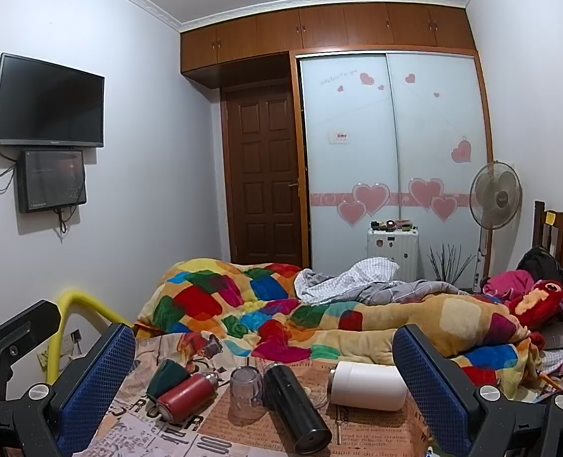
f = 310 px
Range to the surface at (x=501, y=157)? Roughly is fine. The camera is 184 cm from the surface at (x=501, y=157).
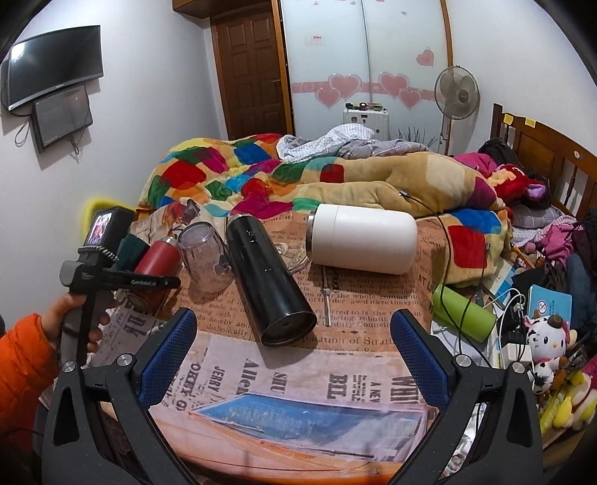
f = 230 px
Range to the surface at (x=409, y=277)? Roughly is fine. The camera is 29 cm from the surface at (x=409, y=277).
